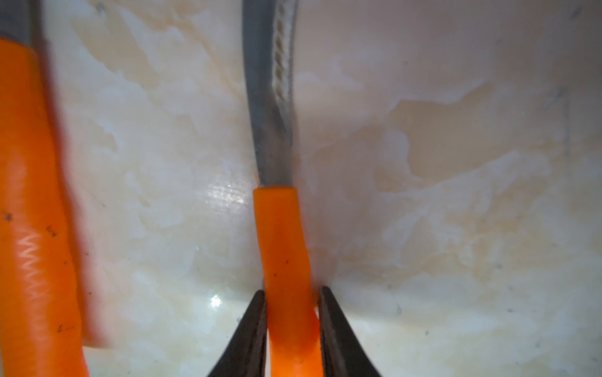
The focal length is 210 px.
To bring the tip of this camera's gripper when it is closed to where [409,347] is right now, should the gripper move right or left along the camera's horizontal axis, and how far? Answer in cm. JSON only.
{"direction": "right", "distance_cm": 5.5}

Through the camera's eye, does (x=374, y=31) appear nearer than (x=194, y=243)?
Yes

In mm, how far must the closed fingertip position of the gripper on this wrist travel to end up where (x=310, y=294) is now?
11

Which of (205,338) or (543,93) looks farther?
(205,338)

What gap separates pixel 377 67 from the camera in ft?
0.216

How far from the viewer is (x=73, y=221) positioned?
0.091 meters

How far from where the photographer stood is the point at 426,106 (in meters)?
0.068

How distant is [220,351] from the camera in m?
0.111

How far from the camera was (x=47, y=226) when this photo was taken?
0.266 ft

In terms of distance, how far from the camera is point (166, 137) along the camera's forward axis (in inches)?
3.03

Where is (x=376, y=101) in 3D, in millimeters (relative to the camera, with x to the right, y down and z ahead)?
(27, -25, 69)

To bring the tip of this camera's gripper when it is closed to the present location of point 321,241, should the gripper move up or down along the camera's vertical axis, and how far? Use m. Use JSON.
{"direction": "up", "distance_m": 0.028}

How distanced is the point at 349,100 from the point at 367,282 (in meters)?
0.071

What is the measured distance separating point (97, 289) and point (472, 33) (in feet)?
0.582

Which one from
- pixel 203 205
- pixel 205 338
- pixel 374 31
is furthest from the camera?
pixel 205 338

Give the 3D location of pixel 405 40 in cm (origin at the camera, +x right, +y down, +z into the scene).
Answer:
(3.3, -4.0, 6.3)

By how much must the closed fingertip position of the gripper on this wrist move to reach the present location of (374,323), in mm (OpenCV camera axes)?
(37, 10, 3)

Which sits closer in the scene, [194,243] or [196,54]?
[196,54]

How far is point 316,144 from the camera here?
74 millimetres

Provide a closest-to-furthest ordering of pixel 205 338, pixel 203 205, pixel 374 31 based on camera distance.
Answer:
1. pixel 374 31
2. pixel 203 205
3. pixel 205 338

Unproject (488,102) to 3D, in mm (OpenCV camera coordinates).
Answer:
(62, -24, 67)

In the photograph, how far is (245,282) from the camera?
9.6 cm

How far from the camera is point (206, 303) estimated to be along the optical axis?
0.101 metres

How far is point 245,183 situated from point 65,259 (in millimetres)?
83

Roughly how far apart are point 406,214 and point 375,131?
0.107 ft

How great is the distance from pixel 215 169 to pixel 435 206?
0.084 metres

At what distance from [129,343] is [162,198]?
8.8 cm
